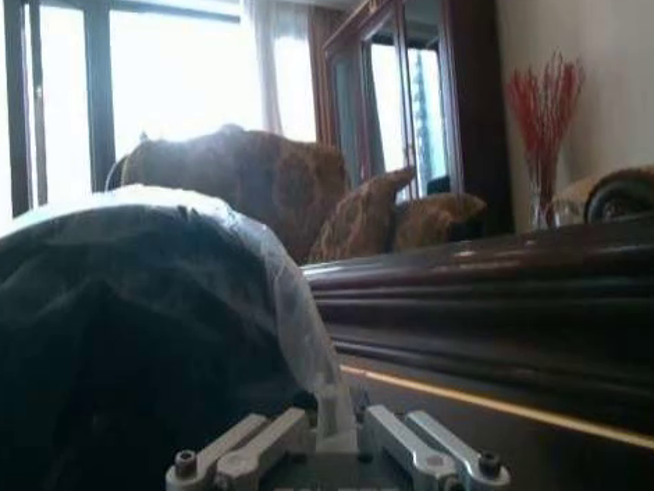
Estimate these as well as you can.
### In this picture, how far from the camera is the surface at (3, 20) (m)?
3.15 m.

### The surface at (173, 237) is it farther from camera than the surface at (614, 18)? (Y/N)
N.

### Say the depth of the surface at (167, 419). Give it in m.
0.22 m.

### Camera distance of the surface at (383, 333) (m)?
0.52 m.

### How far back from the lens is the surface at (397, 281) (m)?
0.46 m.

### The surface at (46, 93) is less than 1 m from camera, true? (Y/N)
N.

